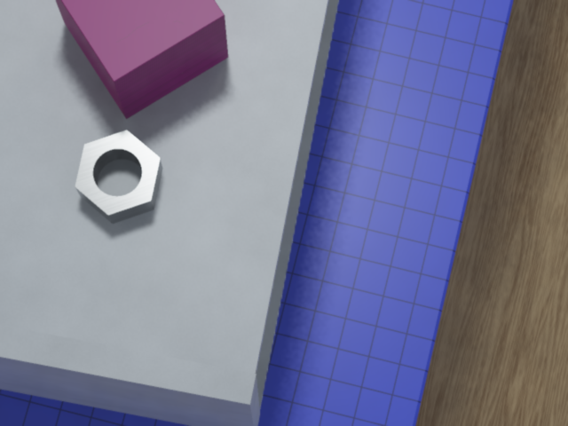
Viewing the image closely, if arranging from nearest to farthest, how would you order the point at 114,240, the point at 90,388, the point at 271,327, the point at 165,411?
the point at 114,240, the point at 90,388, the point at 165,411, the point at 271,327

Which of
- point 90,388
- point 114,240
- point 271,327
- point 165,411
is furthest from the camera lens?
point 271,327

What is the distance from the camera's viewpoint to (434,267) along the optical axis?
3.166ft

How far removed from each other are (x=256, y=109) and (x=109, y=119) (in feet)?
0.248

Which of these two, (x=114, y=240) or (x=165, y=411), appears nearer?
(x=114, y=240)

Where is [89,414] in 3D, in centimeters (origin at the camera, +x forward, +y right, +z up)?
(94.2, -12.4, -12.8)

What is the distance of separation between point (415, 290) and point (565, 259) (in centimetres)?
80.0

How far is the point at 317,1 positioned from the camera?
78.2 centimetres

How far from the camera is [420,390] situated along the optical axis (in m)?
0.947

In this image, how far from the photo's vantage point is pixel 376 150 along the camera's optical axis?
3.224 feet

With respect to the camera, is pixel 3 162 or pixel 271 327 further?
pixel 271 327

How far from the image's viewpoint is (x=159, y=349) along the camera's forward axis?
74.0 cm

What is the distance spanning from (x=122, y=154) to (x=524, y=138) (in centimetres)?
107.0

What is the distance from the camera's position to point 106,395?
0.839 m

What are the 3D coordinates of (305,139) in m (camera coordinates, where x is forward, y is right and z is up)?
(0.968, 0.014, 0.048)

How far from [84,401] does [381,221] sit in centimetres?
22.4

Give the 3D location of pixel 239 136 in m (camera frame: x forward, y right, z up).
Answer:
(0.765, -0.023, 0.040)

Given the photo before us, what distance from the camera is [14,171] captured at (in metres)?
0.760

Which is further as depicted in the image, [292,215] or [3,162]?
[292,215]

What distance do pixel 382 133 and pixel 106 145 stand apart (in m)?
0.289

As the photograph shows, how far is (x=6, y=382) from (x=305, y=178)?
23.6cm

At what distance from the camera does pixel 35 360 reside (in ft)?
2.420

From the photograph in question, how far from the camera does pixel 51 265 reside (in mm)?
749
